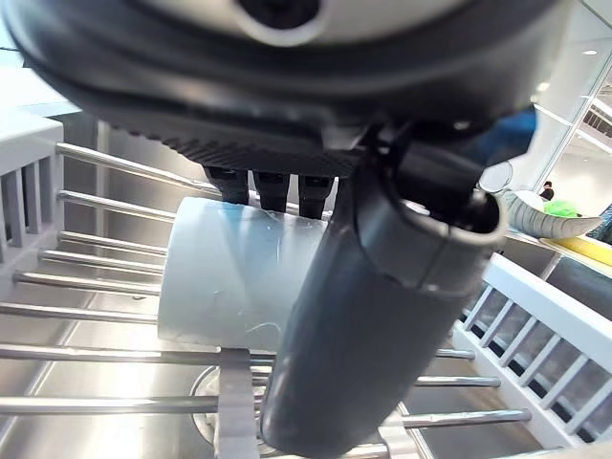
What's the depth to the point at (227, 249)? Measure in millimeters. 114
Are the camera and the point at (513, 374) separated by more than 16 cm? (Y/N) Y.
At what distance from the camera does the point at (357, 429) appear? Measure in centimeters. 7.9
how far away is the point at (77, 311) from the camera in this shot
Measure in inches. 5.1
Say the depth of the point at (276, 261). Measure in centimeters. 11.5
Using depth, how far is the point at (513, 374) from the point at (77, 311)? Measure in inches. 10.9
